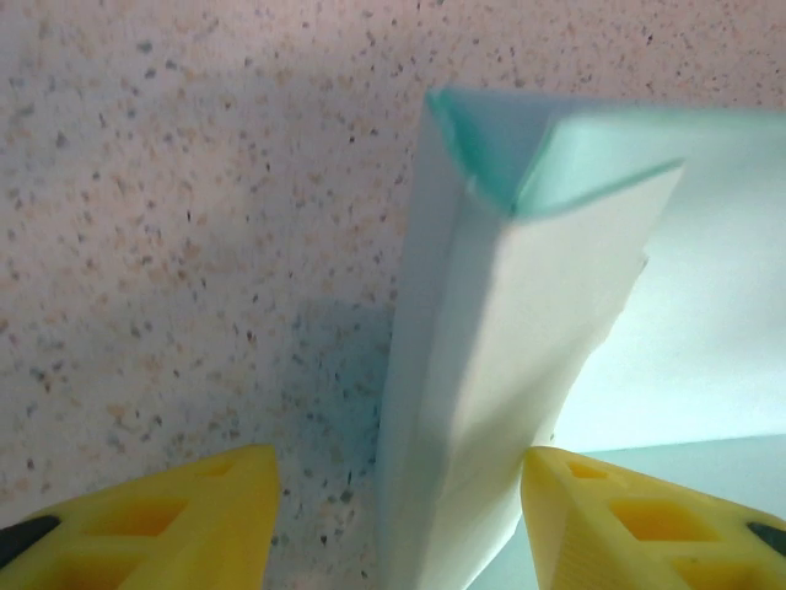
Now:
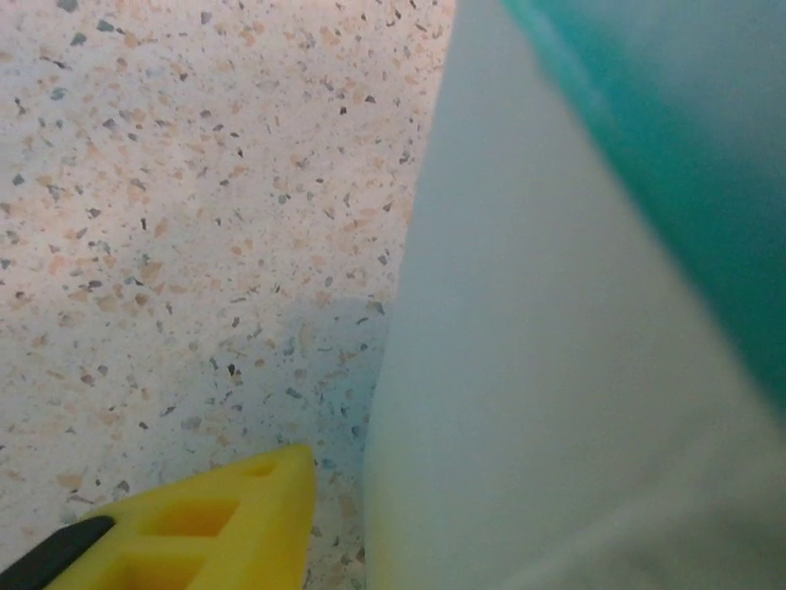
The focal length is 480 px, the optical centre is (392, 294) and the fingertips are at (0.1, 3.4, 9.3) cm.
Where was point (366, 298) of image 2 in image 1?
[361, 287]
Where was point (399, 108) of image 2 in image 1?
[397, 141]
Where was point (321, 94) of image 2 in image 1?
[335, 125]
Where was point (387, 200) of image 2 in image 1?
[383, 212]
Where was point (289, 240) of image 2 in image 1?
[301, 238]
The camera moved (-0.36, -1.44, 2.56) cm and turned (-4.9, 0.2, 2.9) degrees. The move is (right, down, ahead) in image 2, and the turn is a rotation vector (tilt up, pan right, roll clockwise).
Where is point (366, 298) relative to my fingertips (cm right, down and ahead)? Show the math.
In image 1: (361, 287)
Lens distortion: small
Corrected for the turn = (361, 287) rotated by (4.9, -0.2, -2.9) degrees = (358, 247)
Disparity in y = 247 - 298 = -51 px
Pixels from centre = 247 - 294 = -47 px
Depth = (focal length · move down - pixels from centre · move ahead) / disparity = (480 · (-1.44) - (-47) · 2.56) / (-51) = (-691.2 - (-120.32)) / (-51) = -570.88 / (-51) = 11.2 cm
Right of the camera = (x - centre x) · depth / focal length = (366 - 392) · 11.2 / 480 = -0.6 cm
Down from the camera = (y - centre y) · depth / focal length = (298 - 294) · 11.2 / 480 = 0.1 cm
Offset = (right, down, depth) - fingertips = (-0.6, 0.1, 11.2) - (0.1, 3.4, 9.3) = (-0.7, -3.3, 1.9) cm
If I closed now, would that point be between the fingertips? no
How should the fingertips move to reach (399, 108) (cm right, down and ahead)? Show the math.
In image 1: (397, 141)
Lens distortion: small, but the point shifts too little to triangulate reliably
Depth by eye ≈ 12.9 cm
Right of the camera = (x - centre x) · depth / focal length = (399 - 392) · 12.9 / 480 = 0.2 cm
Down from the camera = (y - centre y) · depth / focal length = (108 - 294) · 12.9 / 480 = -5.0 cm
Offset = (right, down, depth) - fingertips = (0.2, -5.0, 12.9) - (0.1, 3.4, 9.3) = (0.1, -8.4, 3.6) cm
If I closed now, would that point be between the fingertips? no
